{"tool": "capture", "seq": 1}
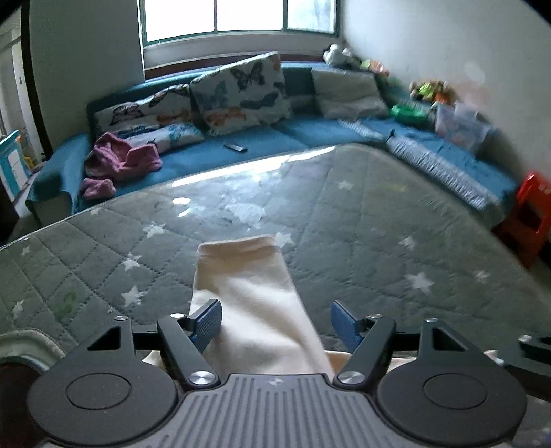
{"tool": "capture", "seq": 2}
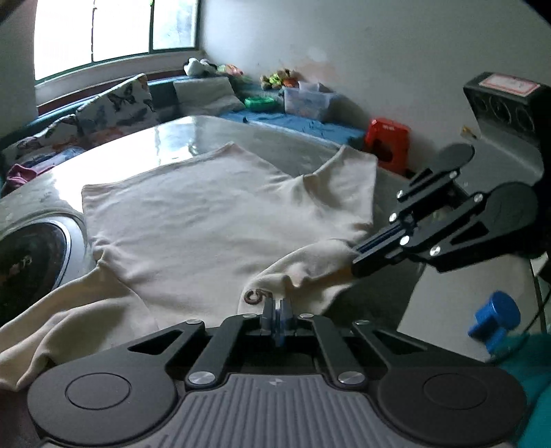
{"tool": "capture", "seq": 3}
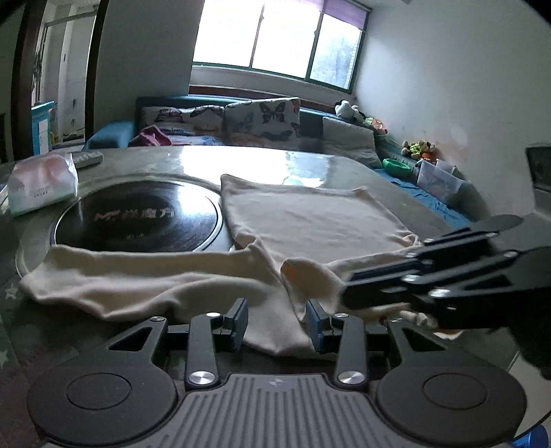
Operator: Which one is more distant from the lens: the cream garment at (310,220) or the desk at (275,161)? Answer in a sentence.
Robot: As for the cream garment at (310,220) and the desk at (275,161), the farther away is the desk.
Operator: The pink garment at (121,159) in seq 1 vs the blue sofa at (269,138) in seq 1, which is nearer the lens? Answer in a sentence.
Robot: The pink garment at (121,159) in seq 1 and the blue sofa at (269,138) in seq 1 differ in depth, and the closer of them is the pink garment.
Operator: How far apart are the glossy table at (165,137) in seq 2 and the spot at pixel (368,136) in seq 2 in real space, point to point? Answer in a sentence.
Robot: A string stretched from the glossy table at (165,137) in seq 2 to the spot at pixel (368,136) in seq 2 would measure 5.1 ft.
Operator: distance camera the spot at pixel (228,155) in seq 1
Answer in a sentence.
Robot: The distance from the camera to the spot at pixel (228,155) in seq 1 is 3.8 ft.
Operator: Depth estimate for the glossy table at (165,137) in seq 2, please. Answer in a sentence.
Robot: The camera is separated from the glossy table at (165,137) in seq 2 by 1.7 ft.
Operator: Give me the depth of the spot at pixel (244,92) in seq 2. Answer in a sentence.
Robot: From where the picture was taken, the spot at pixel (244,92) in seq 2 is about 7.2 ft away.
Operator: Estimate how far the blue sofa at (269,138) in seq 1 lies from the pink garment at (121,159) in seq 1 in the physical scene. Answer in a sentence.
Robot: The real-world distance between the pink garment at (121,159) in seq 1 and the blue sofa at (269,138) in seq 1 is approximately 2.6 ft.
